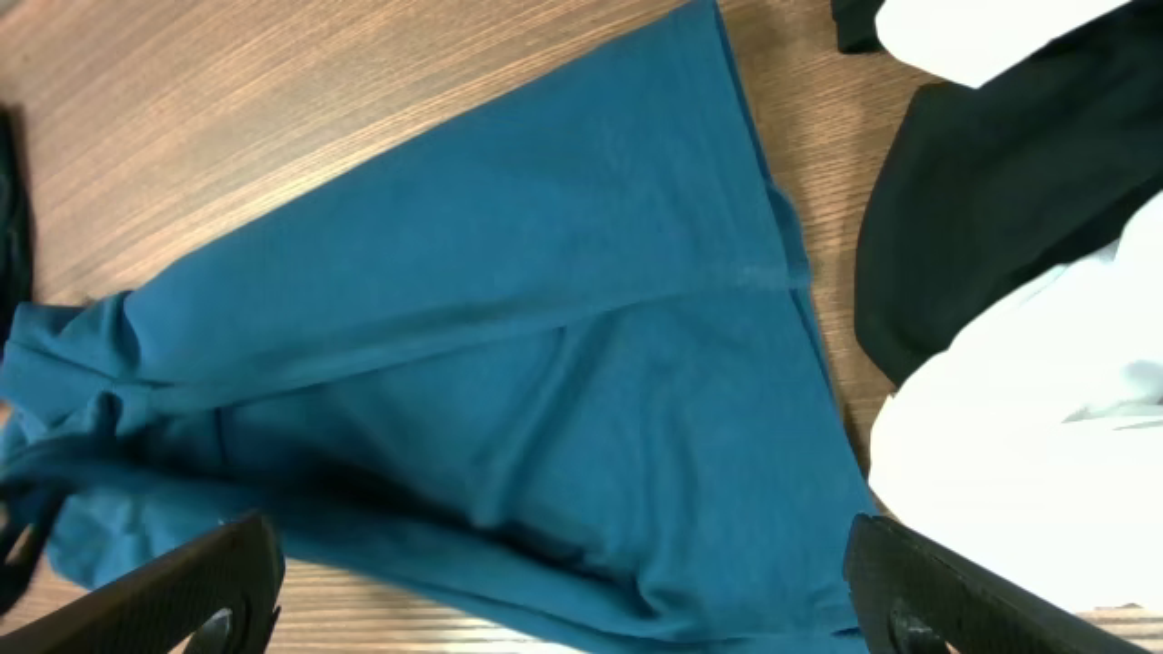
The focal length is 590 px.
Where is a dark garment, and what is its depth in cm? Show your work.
Pixel: (1023, 164)
Endpoints: (950, 84), (1070, 260)
Apparent size = sqrt((1070 - 950)^2 + (260 - 84)^2) = 213 px
Actual size: about 8.1 cm
Depth = focal length * actual size / apparent size = 590 * 8.1 / 213 = 22.4 cm
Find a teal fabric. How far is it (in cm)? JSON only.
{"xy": [478, 366], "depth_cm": 36.0}
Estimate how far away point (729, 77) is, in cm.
26.0
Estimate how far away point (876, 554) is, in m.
0.087
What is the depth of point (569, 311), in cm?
31.8
